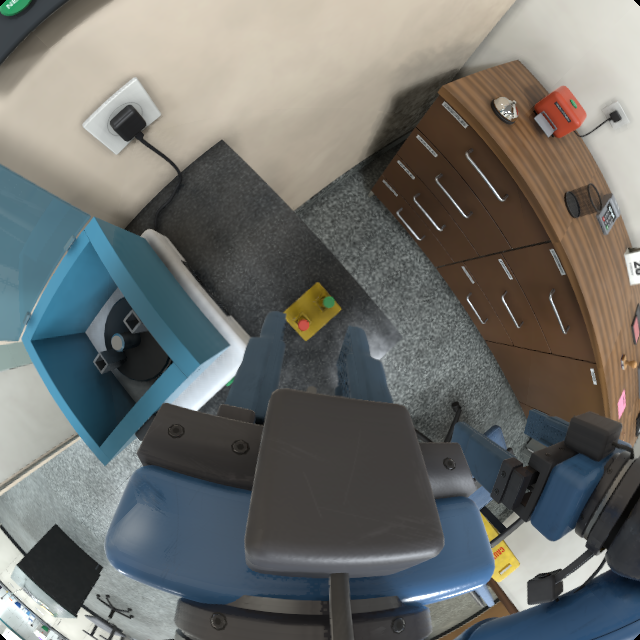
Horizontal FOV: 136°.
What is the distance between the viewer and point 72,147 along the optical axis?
0.583 ft

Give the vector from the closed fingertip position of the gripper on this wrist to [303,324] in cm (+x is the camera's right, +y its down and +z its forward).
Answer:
(-1.7, -0.6, 18.4)

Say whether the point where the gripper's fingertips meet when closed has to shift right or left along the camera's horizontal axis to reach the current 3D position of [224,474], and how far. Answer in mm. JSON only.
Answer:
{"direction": "left", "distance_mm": 18}

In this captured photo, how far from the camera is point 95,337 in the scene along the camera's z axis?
0.332 m

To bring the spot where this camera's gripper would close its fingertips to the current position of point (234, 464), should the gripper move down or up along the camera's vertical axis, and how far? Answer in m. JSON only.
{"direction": "down", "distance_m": 0.024}

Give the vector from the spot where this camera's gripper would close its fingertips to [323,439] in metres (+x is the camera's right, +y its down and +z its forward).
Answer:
(0.005, 0.010, -0.113)

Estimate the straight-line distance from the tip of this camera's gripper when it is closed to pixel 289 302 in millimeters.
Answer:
287

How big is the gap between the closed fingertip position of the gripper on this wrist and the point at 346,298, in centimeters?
29.6

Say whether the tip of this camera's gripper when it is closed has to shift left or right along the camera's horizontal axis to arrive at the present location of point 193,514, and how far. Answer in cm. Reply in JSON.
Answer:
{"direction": "left", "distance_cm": 2.2}

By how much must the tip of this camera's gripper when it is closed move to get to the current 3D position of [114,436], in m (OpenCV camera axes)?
(-0.229, 0.121, 0.067)

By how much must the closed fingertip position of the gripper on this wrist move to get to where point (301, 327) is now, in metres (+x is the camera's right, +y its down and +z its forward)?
(-0.019, -0.002, 0.184)

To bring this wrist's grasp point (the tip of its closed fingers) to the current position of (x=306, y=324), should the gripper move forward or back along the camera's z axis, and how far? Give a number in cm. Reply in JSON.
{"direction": "forward", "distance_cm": 18.5}

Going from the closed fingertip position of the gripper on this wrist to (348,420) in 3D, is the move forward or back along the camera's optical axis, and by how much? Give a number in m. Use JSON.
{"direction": "back", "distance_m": 0.108}

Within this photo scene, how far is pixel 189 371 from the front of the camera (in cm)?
23.0

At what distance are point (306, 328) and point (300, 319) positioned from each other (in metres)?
0.038

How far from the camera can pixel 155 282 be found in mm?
266

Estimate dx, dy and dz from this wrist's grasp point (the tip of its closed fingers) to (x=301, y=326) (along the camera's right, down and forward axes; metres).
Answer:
(-0.019, -0.003, 0.184)

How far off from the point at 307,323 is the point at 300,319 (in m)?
0.037

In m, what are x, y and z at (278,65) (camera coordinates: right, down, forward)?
(-0.070, -0.430, 0.309)

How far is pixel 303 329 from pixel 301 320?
1.2 centimetres
